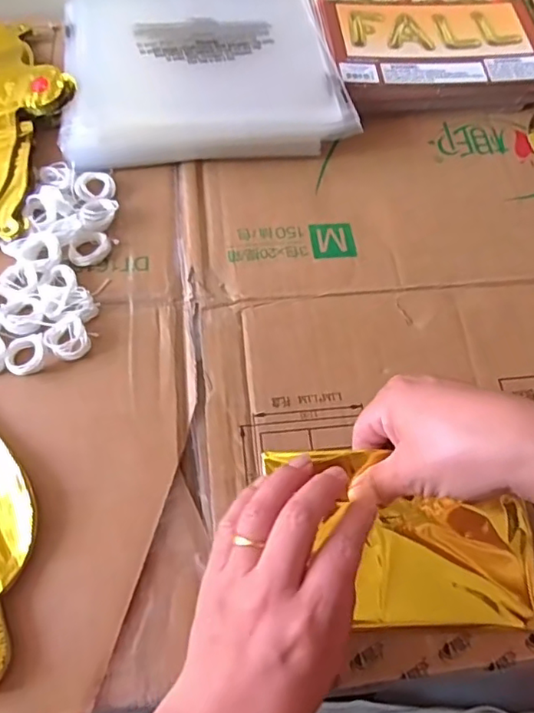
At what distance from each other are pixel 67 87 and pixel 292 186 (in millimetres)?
201

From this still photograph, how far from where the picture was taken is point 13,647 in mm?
318

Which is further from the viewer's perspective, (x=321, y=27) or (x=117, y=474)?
(x=321, y=27)

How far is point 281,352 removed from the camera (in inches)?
15.69

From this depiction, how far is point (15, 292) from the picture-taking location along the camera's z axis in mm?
405

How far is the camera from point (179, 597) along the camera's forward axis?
0.335m

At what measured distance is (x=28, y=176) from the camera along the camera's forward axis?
444 millimetres

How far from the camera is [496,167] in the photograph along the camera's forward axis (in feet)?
1.590

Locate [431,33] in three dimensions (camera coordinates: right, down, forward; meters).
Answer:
(0.150, -0.294, 0.517)

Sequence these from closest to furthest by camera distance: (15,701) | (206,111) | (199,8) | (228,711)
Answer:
(228,711) < (15,701) < (206,111) < (199,8)

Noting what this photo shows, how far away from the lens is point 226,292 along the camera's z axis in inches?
16.45

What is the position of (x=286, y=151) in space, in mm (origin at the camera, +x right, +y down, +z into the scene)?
(16, -171, 477)

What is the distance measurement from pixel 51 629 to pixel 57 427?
0.117m

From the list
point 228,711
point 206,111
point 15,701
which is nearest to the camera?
point 228,711

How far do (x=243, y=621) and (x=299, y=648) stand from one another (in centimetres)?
2.9

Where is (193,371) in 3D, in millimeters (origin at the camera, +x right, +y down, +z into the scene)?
(-50, 10, 392)

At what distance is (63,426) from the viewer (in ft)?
1.212

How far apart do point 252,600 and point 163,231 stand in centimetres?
28.4

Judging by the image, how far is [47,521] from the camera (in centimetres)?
34.1

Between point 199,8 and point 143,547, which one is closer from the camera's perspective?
point 143,547

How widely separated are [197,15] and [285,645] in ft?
1.688

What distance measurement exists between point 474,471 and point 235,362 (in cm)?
17.8

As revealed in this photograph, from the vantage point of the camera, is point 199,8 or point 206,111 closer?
point 206,111
